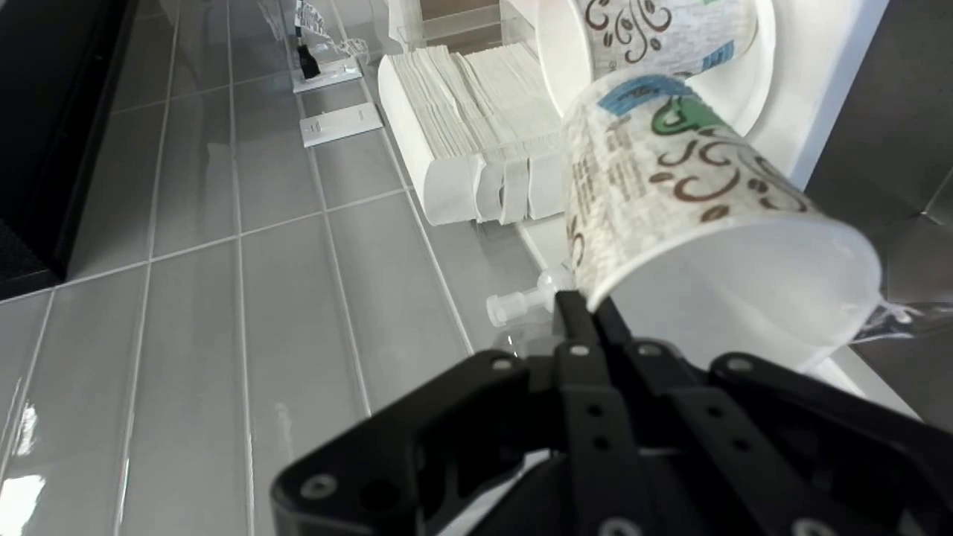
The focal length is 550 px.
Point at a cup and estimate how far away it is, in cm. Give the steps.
Position in the image: (732, 272)
Opposite edges: (563, 134), (826, 357)
Apparent span = √((826 - 563)² + (357 - 134)²) = 345 px
Actual span ≈ 12.3 cm
Distance = focal length · actual span / apparent span = 550 · 12.3 / 345 = 19.6 cm
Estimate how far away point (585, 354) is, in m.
0.13
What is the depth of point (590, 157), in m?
0.19
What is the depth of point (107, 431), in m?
0.47
